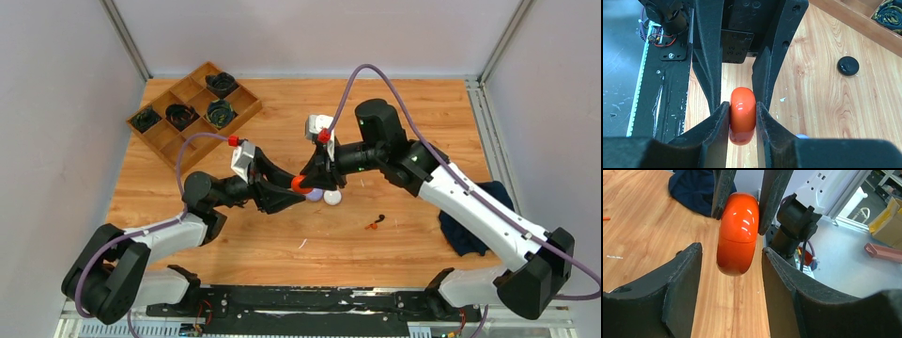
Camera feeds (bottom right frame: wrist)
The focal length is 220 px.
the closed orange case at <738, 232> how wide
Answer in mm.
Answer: 19 millimeters
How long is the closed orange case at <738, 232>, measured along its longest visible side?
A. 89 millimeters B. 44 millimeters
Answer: B
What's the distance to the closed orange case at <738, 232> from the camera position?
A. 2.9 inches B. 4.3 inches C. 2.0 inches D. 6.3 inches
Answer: B
